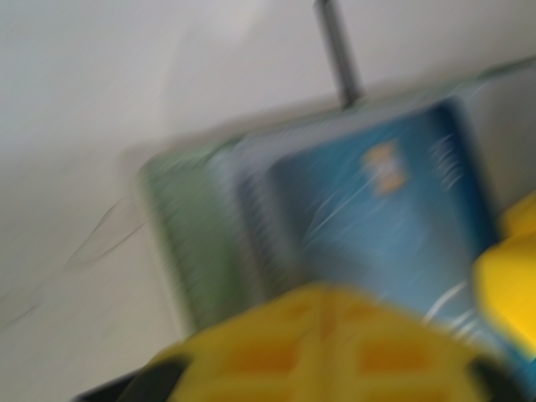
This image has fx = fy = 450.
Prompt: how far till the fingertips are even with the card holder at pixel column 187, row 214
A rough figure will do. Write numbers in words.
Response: one centimetre

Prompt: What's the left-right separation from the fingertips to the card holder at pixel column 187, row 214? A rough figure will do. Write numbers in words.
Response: left: three centimetres

